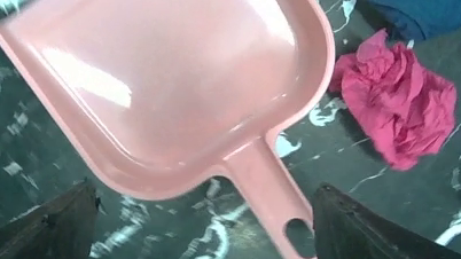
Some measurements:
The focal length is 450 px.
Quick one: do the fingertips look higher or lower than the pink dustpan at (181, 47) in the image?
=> Lower.
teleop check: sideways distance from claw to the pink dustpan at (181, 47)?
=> Left by 1.3 cm.
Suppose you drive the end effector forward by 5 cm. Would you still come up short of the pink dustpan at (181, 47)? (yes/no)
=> Yes.
